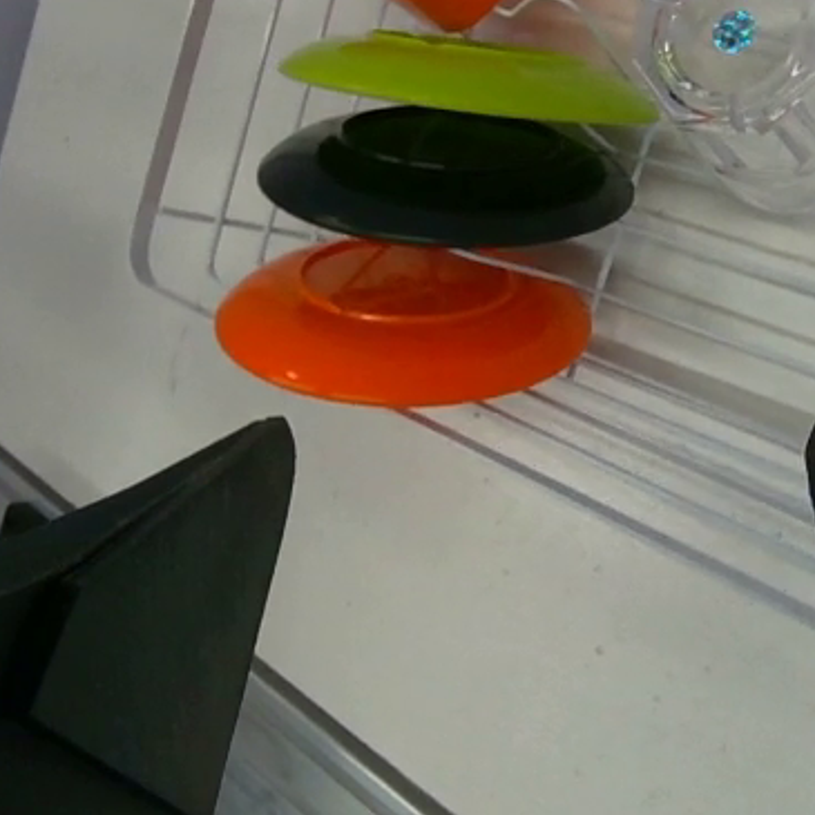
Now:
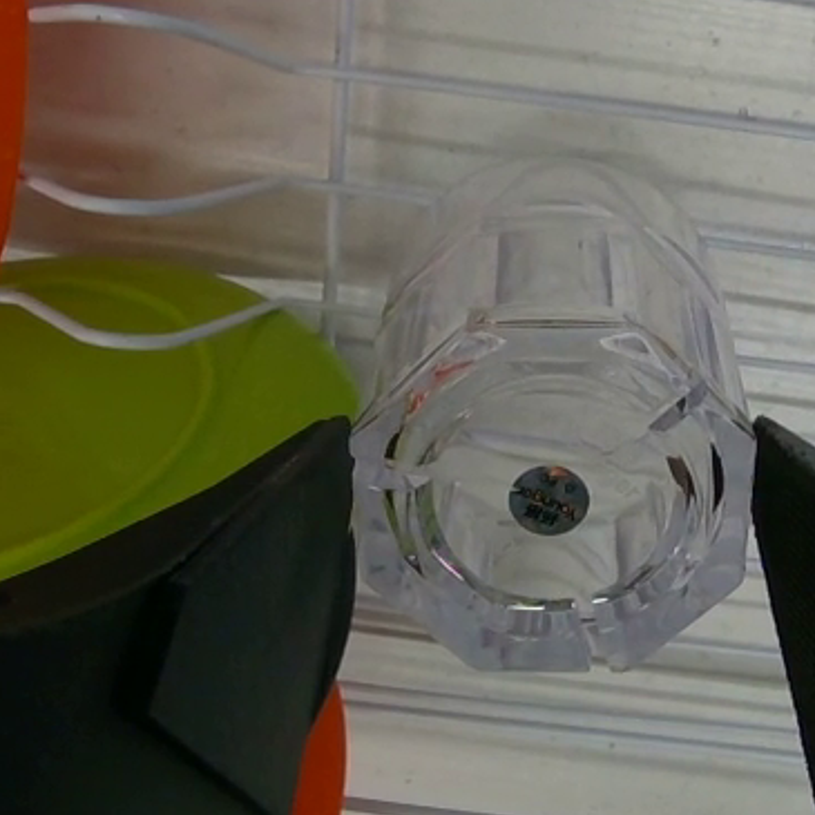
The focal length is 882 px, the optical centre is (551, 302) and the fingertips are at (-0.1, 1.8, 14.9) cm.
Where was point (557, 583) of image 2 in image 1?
[729, 85]
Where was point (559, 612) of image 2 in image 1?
[727, 98]
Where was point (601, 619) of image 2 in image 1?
[747, 103]
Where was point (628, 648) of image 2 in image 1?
[756, 115]
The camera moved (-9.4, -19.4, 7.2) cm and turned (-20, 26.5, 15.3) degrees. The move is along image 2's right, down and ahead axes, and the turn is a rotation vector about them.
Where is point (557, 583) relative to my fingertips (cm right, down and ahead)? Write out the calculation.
In image 1: (729, 85)
Lens distortion: small
Without the rotation = (729, 85) rotated by (20, -26.5, -15.3) degrees = (180, -295)
Parallax in y = -295 - 583 = -878 px
Pixels from centre = -295 - 302 = -597 px
Depth = (focal length * move down - pixels from centre * move ahead) / parallax = (882 * (-19.4) - (-597) * 7.2) / (-878) = (-17110.8 - (-4298.4)) / (-878) = -12812.4 / (-878) = 14.6 cm
Right of the camera = (x - centre x) * depth / focal length = (557 - 551) * 14.6 / 882 = 0.1 cm
Down from the camera = (y - centre y) * depth / focal length = (583 - 302) * 14.6 / 882 = 4.7 cm
Offset = (right, down, depth) - fingertips = (0.1, 4.7, 14.6) - (-0.1, 1.8, 14.9) = (0.2, 2.9, -0.3) cm
Would the fingertips close on that exact spot? maybe
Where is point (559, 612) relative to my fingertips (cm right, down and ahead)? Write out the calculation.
In image 1: (727, 98)
Lens distortion: small
Without the rotation = (727, 98) rotated by (20, -26.5, -15.3) degrees = (183, -276)
Parallax in y = -276 - 612 = -888 px
Pixels from centre = -276 - 302 = -578 px
Depth = (focal length * move down - pixels from centre * move ahead) / parallax = (882 * (-19.4) - (-578) * 7.2) / (-888) = (-17110.8 - (-4161.6)) / (-888) = -12949.2 / (-888) = 14.6 cm
Right of the camera = (x - centre x) * depth / focal length = (559 - 551) * 14.6 / 882 = 0.1 cm
Down from the camera = (y - centre y) * depth / focal length = (612 - 302) * 14.6 / 882 = 5.1 cm
Offset = (right, down, depth) - fingertips = (0.1, 5.1, 14.6) - (-0.1, 1.8, 14.9) = (0.2, 3.3, -0.3) cm
Would the fingertips close on that exact spot? no
